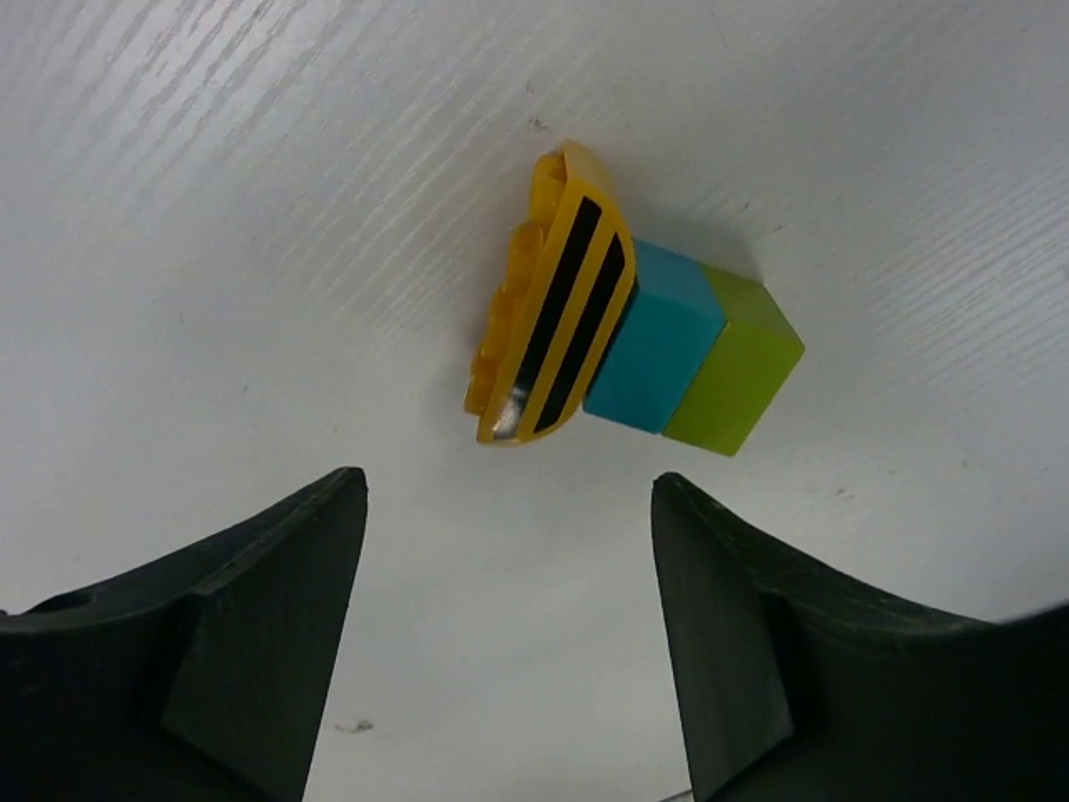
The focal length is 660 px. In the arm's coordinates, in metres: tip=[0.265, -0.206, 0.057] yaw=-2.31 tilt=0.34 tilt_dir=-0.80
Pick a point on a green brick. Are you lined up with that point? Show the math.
Green brick: at (755, 355)
Spot straight below the gripper: (505, 402)
Error right in the picture ≈ 0.053 m
Error up in the picture ≈ 0.031 m
Picture right, in the arm's axes = (cos(yaw), sin(yaw)) = (cos(-2.31), sin(-2.31)) = (-0.674, -0.739)
Picture up, in the arm's axes = (-sin(yaw), cos(yaw)) = (0.739, -0.674)
Move = error right × picture right + error up × picture up = 0.053 × (-0.674, -0.739) + 0.031 × (0.739, -0.674) = (-0.013, -0.060) m
New position = tip + move = (0.265, -0.206) + (-0.013, -0.060) = (0.252, -0.266) m
Distance to move = √((-0.013)² + (-0.060)²) = 0.061 m
Lined up (within 0.02 m)? 0.061 ≥ 0.02, so no
